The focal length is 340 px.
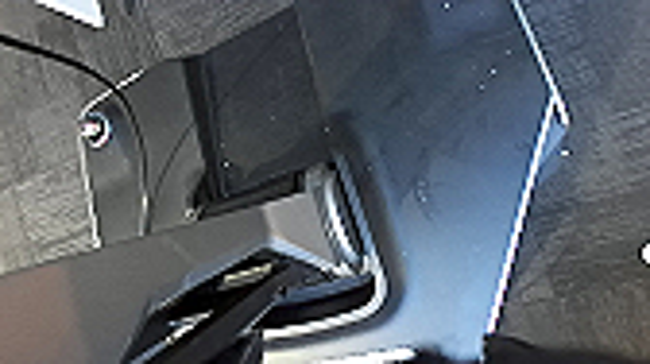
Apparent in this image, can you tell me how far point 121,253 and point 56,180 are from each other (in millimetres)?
916

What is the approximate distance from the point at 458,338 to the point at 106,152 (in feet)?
1.78

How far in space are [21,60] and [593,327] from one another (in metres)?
1.33

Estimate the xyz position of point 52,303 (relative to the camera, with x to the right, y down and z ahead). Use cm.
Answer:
(-8.2, 3.7, 10.5)

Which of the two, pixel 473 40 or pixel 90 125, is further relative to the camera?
pixel 90 125

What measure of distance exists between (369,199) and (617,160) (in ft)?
1.31

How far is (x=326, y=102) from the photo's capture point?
1.359ft

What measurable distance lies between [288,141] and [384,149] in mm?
137

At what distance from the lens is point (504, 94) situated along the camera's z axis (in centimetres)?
34.1

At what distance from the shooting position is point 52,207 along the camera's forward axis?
2.807ft

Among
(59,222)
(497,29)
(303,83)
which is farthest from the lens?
(59,222)

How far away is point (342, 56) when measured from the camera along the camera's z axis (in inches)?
16.20

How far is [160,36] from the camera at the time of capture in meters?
0.80

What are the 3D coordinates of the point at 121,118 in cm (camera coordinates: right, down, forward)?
(-29.5, -10.2, 51.2)

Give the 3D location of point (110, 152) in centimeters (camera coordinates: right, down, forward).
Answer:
(-31.6, -4.9, 51.8)

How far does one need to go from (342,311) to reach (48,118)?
2.898 feet

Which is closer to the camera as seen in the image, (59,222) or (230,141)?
(230,141)

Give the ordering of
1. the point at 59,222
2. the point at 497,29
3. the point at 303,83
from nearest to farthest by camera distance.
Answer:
the point at 497,29
the point at 303,83
the point at 59,222

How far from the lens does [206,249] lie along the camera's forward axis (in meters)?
0.18

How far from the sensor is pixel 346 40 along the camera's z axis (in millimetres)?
411

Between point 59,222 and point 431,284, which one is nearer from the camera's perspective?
point 431,284

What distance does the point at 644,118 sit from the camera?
0.48 m

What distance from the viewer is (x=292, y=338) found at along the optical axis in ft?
1.33
